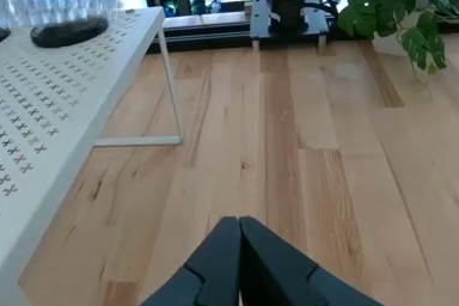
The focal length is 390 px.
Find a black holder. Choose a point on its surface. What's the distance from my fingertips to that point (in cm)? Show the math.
Where the fingertips would meet: pixel (240, 237), depth ~ 11.0 cm
Black holder: pixel (62, 35), depth ~ 32.7 cm
Forward = object depth - fingertip depth = 32.7 - 11.0 = 21.7 cm
Right of the fingertips ~ -13.0 cm
Down from the fingertips ~ -13.3 cm
Distance = sqrt(forward**2 + right**2 + down**2) = sqrt(21.7**2 + (-13.0)**2 + (-13.3)**2) = 28.6 cm
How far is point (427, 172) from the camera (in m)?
0.39
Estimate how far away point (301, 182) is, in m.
0.40
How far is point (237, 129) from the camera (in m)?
0.49
